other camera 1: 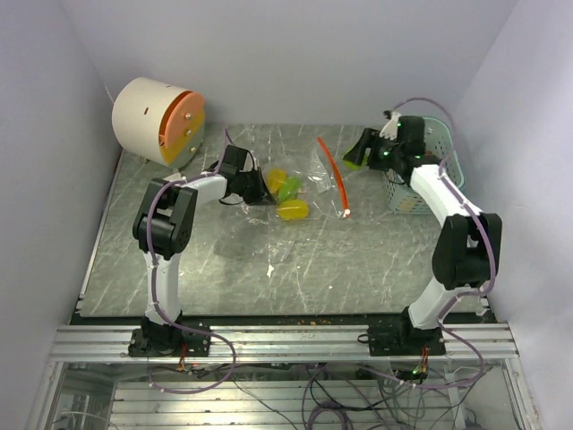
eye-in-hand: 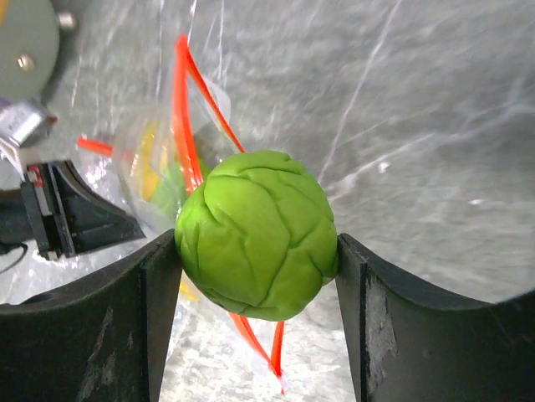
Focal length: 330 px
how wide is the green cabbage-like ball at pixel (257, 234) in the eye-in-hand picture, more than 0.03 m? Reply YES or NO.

YES

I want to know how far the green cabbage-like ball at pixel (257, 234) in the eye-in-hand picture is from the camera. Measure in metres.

0.120 m

